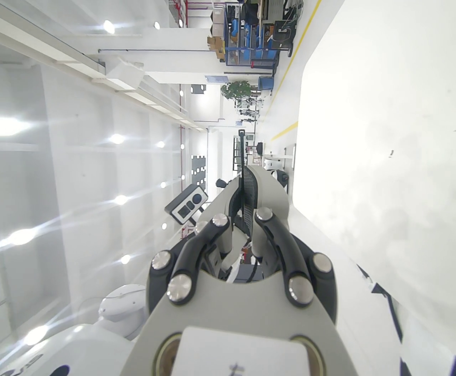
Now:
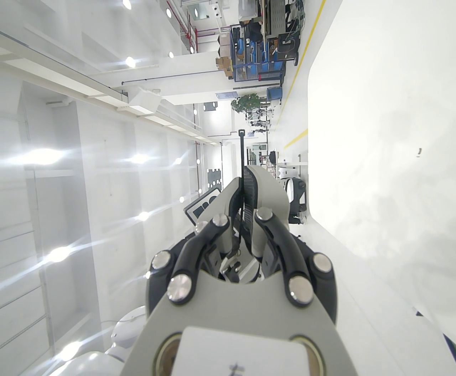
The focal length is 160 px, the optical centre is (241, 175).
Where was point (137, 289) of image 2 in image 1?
[113, 273]
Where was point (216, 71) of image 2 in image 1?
[206, 51]
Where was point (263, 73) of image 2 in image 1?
[256, 60]
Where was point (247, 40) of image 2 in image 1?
[242, 22]
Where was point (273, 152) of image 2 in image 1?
[260, 143]
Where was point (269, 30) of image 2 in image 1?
[266, 14]
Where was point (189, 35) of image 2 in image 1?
[178, 5]
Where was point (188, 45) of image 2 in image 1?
[177, 16]
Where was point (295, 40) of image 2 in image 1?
[291, 30]
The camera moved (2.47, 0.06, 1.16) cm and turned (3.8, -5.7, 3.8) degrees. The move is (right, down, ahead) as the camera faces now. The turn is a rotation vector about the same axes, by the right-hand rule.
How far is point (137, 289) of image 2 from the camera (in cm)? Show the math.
Match in image 1: (113, 273)
Lens distortion: small
Without the rotation = (113, 273) rotated by (-3.8, 5.7, -3.8) degrees = (139, 288)
Disparity in x = 139 - 137 = 2 px, too small to triangulate
Depth ≈ 423.4 cm
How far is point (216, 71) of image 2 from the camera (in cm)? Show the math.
Match in image 1: (206, 51)
Lens distortion: small
Without the rotation = (206, 51) rotated by (-3.8, 5.7, -3.8) degrees = (216, 71)
Disparity in x = 216 - 216 = 0 px, too small to triangulate
Depth ≈ 445.6 cm
